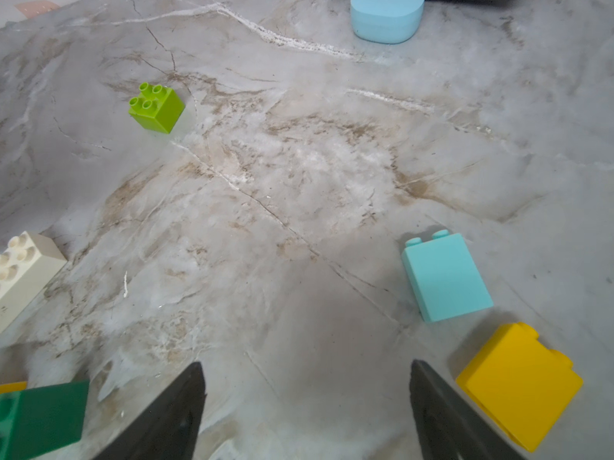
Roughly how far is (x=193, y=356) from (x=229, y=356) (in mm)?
24

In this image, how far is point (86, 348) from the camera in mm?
178

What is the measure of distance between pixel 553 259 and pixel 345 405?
0.139 metres

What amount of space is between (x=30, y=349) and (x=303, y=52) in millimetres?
308

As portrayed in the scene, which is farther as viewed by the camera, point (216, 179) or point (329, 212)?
point (216, 179)

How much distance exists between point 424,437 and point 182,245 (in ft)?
0.580

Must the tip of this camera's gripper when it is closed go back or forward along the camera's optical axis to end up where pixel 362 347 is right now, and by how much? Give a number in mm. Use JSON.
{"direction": "forward", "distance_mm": 52}

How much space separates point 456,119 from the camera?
0.185m

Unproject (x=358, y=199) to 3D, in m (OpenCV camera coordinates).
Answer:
(0.036, -0.020, 0.178)

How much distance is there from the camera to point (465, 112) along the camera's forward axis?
7.32 inches

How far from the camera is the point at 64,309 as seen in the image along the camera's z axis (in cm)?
19.2

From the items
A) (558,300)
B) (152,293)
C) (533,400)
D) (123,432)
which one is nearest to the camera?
(123,432)

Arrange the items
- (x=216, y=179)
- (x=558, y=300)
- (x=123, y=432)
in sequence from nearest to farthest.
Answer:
(x=123, y=432), (x=558, y=300), (x=216, y=179)

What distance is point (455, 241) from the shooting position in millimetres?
142

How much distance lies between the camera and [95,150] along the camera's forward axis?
0.245m

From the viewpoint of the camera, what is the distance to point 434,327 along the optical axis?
0.144 meters

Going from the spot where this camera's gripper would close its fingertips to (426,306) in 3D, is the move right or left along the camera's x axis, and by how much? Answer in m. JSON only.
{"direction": "right", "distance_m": 0.061}

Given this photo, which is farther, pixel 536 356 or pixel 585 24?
pixel 585 24

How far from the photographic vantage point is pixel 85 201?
22.5cm

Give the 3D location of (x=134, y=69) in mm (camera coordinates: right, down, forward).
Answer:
(-185, -162, 278)

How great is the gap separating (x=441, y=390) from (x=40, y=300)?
0.895ft

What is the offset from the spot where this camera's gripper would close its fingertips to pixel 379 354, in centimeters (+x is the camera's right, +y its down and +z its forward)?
(3.9, 1.4, 4.9)

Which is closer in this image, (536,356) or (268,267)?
(536,356)

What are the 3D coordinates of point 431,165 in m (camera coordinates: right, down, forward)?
(0.085, -0.041, 0.177)

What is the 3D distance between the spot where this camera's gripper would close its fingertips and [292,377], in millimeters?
61

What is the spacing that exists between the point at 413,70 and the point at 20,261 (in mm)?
329

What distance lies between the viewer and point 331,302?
0.159 m
